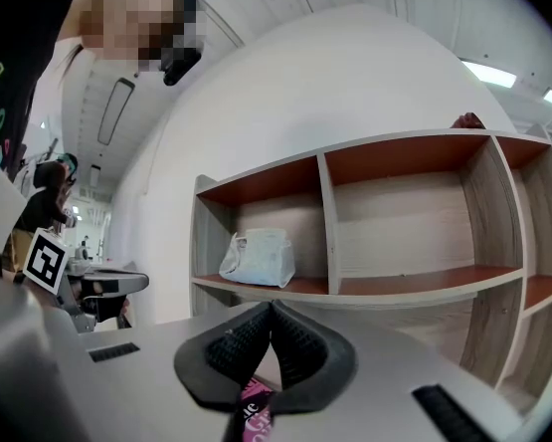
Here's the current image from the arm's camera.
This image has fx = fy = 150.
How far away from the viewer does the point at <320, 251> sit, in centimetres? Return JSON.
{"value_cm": 32.2}

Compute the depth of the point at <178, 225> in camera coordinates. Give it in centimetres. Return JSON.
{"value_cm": 62.7}

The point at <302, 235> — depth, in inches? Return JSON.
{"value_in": 13.7}

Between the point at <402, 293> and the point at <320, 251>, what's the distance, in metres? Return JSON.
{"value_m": 0.190}

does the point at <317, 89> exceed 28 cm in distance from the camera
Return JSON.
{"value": true}

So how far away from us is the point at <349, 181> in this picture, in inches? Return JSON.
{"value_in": 12.1}

